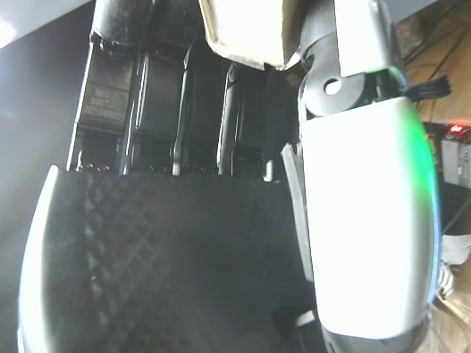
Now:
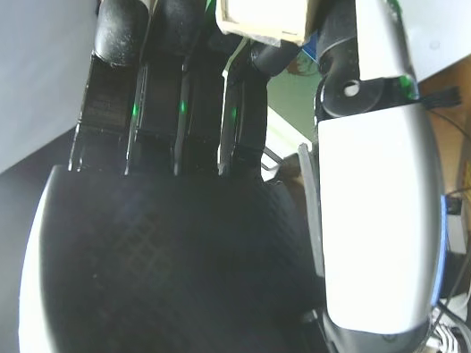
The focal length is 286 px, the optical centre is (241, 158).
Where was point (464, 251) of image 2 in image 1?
out of view
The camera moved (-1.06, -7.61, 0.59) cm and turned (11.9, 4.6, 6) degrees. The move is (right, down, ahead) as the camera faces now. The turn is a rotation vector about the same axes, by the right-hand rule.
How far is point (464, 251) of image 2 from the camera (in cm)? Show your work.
In image 1: out of view, so can't triangulate
Depth by eye ≈ 66.1 cm
